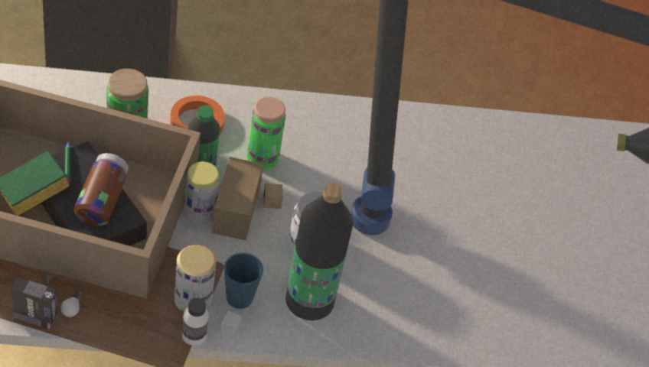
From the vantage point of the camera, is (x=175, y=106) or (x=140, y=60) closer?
(x=175, y=106)

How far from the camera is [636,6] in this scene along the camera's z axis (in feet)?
14.440

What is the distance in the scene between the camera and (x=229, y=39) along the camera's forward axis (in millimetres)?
4048

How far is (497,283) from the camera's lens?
2.404 m

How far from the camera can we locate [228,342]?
224.7 centimetres

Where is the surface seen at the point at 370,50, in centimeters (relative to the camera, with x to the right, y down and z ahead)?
(14.5, -41.7, 409.7)

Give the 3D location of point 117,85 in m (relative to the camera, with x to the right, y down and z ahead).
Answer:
(-0.386, -0.183, 2.430)

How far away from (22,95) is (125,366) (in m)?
1.059

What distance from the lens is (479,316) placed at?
2351 mm

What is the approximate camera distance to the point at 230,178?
2.382 metres

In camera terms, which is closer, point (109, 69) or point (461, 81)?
point (109, 69)

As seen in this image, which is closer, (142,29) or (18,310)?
(18,310)

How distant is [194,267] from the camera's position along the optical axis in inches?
86.16

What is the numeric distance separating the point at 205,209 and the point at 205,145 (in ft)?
0.423

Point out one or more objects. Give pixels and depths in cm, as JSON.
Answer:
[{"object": "can", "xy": [194, 275], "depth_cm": 218.2}, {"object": "bulb", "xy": [71, 305], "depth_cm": 221.8}]

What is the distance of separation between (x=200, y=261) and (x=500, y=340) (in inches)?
21.95

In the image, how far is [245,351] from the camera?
7.348ft

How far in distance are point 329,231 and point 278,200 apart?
333 millimetres
